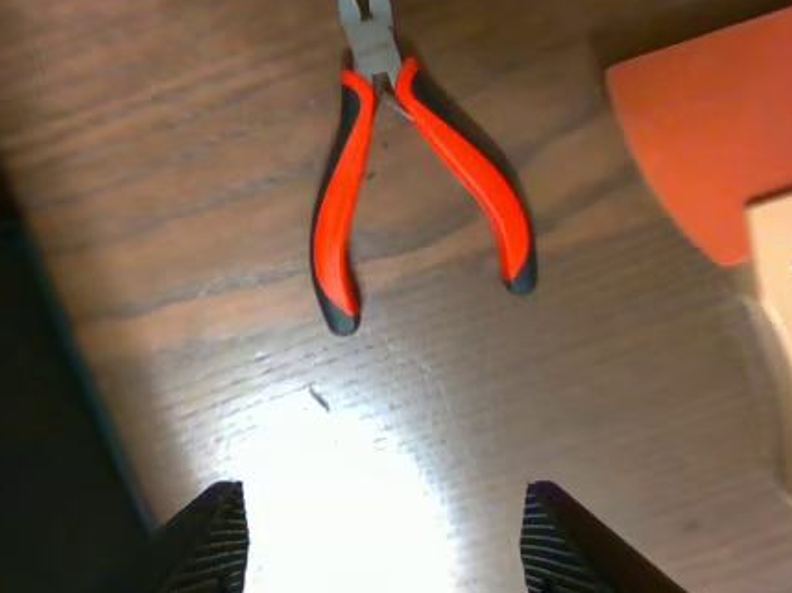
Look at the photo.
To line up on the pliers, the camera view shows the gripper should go up.
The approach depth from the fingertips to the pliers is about 12.6 cm.
